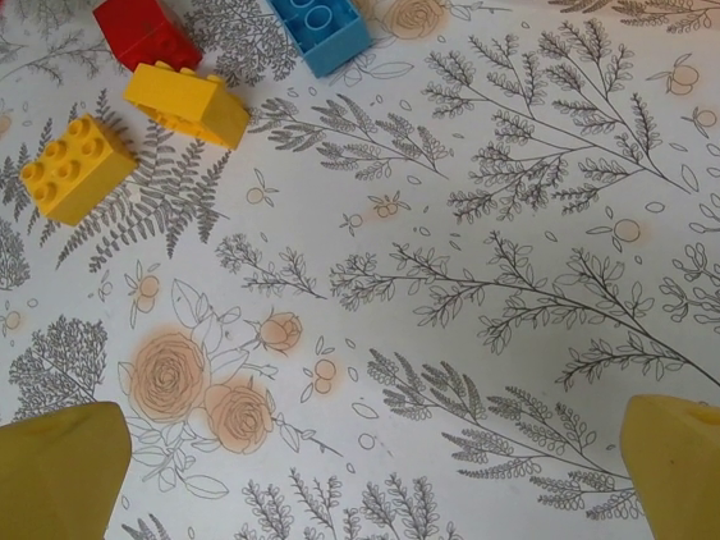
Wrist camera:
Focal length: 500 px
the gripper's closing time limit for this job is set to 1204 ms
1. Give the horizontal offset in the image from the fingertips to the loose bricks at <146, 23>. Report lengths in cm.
11 centimeters to the left
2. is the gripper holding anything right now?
no, nothing
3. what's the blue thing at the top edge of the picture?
a toy building brick
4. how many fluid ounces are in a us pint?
16 fluid ounces
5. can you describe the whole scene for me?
a few toy building bricks in red, yellow and blue sit near the top left of a pale surface printed with leafy branches, ferns and peach-coloured roses. two yellow gripper fingers show at the lower left and right edges, with open space between them.
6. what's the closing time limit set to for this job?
the closing time limit is set to 1204 ms.
